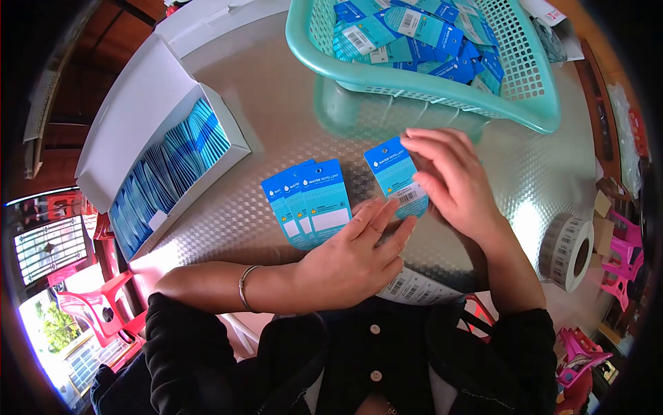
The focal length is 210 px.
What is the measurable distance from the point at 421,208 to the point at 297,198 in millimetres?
143

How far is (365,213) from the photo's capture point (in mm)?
212

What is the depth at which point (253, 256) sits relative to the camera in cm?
25.2

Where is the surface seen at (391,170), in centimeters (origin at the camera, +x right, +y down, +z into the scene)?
(6.6, -5.1, 22.9)

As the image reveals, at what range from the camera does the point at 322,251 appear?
0.20 m

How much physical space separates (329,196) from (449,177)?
12.7 cm

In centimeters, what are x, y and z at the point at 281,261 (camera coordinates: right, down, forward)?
(-6.2, 5.6, 25.2)

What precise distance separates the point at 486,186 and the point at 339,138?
226 mm

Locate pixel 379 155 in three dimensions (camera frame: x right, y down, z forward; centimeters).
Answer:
(5.2, -6.7, 22.7)

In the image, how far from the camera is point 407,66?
18.0 cm

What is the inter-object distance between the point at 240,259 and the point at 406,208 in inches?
8.49

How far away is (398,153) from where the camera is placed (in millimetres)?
225

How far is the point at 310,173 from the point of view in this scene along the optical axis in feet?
0.74

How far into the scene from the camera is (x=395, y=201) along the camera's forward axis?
9.00 inches

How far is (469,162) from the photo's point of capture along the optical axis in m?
0.17

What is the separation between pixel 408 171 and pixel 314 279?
0.510 ft

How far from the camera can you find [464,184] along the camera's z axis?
6.70 inches

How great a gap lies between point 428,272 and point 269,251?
0.20 metres
